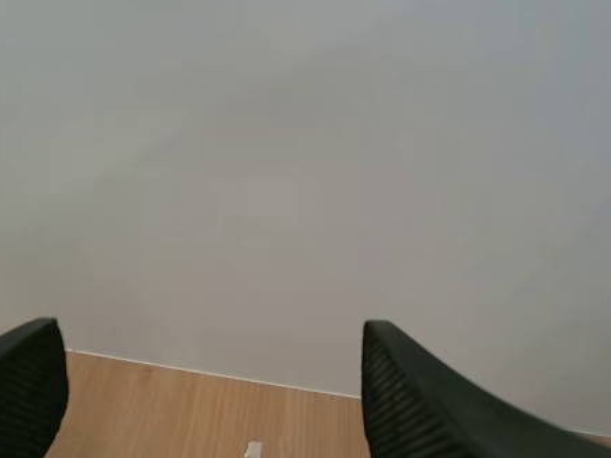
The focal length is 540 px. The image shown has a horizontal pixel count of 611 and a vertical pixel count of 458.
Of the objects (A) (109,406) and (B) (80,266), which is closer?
(B) (80,266)

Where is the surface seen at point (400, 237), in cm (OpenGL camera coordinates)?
(6.4, -0.6, -37.1)

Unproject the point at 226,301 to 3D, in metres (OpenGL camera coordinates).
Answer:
(-0.064, -0.058, -0.435)

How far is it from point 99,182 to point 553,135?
0.290 metres

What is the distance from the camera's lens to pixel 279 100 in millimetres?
308

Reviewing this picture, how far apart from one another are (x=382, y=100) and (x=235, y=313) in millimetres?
225

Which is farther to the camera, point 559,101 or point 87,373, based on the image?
point 87,373

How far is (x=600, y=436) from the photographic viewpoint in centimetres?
50.4

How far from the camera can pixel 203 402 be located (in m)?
0.485

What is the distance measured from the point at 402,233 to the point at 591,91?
140mm

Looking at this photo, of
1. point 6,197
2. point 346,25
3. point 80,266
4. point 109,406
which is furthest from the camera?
point 109,406

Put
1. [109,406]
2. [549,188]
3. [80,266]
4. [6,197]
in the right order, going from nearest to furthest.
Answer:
[549,188], [6,197], [80,266], [109,406]

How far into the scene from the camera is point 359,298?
1.367 ft

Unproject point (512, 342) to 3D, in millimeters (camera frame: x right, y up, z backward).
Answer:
(162, -89, -434)

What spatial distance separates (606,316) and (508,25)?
0.243 metres

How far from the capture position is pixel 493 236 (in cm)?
36.3

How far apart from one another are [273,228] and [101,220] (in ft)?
0.423

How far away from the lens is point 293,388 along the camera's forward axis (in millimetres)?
507

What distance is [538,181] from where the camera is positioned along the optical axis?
331 mm

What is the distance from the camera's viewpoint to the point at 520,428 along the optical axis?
2.85 inches

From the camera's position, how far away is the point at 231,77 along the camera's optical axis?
0.301 metres

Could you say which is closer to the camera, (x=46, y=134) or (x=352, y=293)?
(x=46, y=134)

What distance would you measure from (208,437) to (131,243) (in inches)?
7.23
